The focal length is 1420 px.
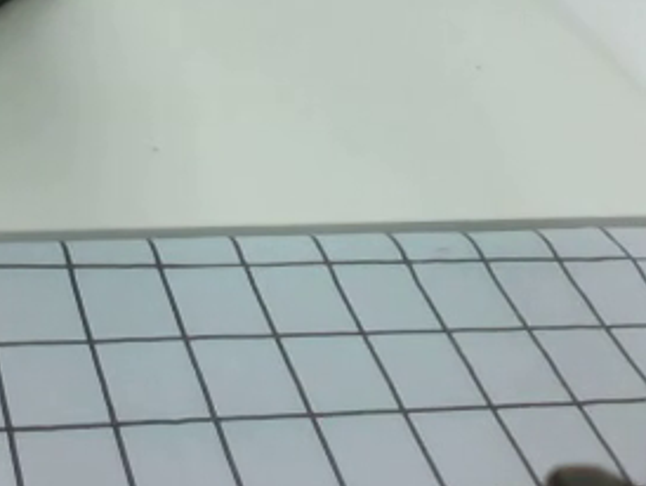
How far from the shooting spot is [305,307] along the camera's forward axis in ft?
1.925

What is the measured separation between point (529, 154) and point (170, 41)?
19.8cm

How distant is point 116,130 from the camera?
675 millimetres

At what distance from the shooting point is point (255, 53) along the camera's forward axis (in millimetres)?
768

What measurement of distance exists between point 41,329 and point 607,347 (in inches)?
9.37

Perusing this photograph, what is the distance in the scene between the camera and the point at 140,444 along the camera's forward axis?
1.647ft

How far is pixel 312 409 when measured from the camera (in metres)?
0.538

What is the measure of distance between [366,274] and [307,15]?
0.824 ft

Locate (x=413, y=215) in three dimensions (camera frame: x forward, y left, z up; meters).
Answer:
(0.673, -0.042, 0.013)

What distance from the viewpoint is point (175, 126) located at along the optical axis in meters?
0.690

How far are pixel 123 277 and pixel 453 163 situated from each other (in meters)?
0.212

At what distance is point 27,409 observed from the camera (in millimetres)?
503

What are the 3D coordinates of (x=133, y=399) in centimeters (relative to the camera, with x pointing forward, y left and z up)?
(51.9, 6.9, -5.7)

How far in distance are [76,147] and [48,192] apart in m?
0.040

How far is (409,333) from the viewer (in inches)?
23.20

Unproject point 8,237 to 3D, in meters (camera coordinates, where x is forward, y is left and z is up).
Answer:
(0.589, 0.132, 0.002)

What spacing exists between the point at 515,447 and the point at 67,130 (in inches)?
10.24

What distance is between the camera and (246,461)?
0.508 meters
